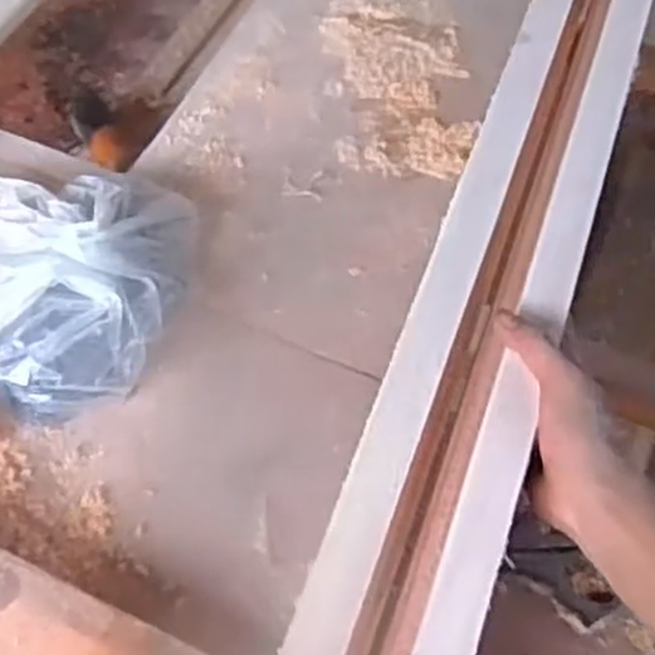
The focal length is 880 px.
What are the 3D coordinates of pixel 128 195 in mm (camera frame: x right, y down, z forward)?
(-164, -109, 721)

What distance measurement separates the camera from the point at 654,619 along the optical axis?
0.49 metres

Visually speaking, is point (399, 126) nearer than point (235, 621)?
No

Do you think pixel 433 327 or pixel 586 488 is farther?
pixel 433 327

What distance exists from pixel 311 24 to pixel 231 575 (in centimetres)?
56.7

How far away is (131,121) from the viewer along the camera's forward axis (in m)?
1.29

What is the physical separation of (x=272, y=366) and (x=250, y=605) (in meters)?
0.19

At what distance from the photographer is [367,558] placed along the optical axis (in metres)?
0.50

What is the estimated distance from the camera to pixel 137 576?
604mm

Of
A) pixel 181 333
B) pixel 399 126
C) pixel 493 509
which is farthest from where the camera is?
pixel 399 126

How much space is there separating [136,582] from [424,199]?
1.401 feet

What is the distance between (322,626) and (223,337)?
0.29 m

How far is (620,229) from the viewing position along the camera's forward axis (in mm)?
1791

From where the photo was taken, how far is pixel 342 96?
0.86 metres

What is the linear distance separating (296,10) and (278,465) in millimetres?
502

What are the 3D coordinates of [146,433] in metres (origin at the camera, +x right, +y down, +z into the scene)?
(-0.137, 0.080, 0.661)

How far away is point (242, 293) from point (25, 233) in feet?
0.59

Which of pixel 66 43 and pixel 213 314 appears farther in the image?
pixel 66 43

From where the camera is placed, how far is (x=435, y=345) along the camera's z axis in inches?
22.75

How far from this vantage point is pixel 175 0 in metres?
2.07

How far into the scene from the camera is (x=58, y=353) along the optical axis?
0.63 meters

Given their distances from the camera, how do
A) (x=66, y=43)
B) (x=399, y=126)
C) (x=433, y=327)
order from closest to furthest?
(x=433, y=327), (x=399, y=126), (x=66, y=43)

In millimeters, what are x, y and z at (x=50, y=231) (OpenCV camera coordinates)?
(-213, -74, 672)
